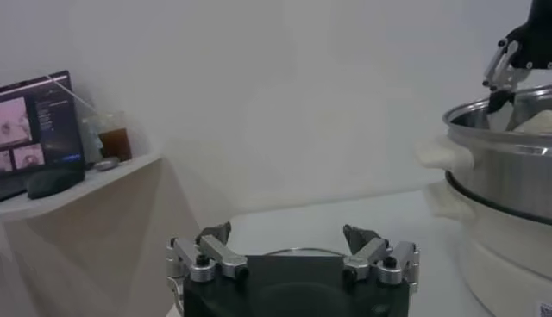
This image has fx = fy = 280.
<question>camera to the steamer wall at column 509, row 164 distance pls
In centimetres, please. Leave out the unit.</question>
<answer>24.1</answer>
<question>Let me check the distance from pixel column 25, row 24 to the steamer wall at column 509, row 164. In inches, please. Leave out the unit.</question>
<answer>42.4</answer>
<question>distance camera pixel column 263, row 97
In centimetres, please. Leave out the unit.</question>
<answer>67.7</answer>
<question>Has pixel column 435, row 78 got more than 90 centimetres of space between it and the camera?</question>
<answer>Nope.</answer>
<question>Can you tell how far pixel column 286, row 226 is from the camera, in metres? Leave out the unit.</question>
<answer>0.626</answer>
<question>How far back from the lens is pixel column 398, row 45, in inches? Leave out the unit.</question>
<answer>23.4</answer>
